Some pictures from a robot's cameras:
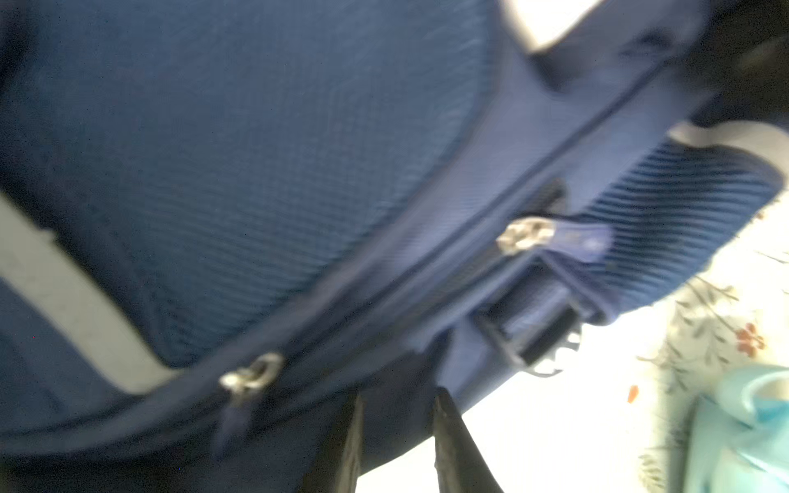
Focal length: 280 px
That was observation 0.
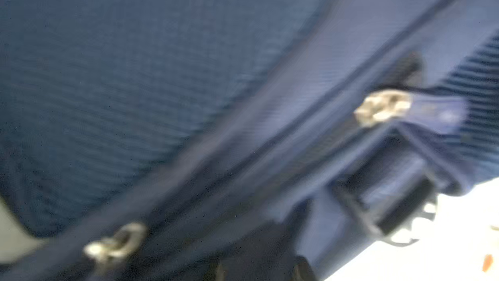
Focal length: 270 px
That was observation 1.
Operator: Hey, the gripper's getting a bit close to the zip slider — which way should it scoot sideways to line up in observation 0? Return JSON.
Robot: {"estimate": "right"}
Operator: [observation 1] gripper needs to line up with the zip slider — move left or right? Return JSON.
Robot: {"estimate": "right"}
